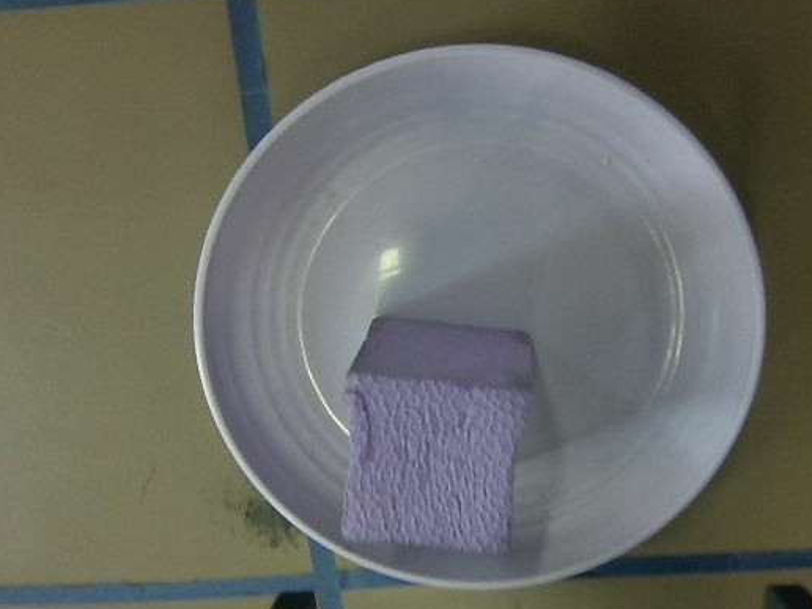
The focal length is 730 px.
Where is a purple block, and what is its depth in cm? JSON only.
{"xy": [436, 395], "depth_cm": 22.0}
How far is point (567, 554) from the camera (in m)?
0.29
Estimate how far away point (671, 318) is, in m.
0.27
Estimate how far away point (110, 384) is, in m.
0.29
